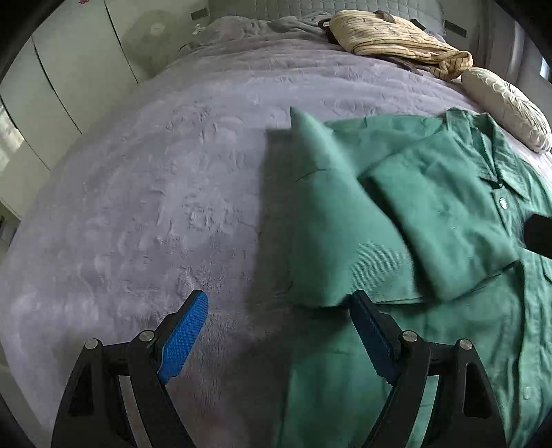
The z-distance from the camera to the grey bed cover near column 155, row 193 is 22.0 centimetres.
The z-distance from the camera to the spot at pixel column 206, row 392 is 12.7 centimetres.
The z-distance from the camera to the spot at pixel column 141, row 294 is 16.8 centimetres.
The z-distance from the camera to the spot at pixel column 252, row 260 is 17.5 centimetres.
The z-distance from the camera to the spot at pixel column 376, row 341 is 7.9 centimetres.
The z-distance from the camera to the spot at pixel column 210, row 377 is 13.3 centimetres.
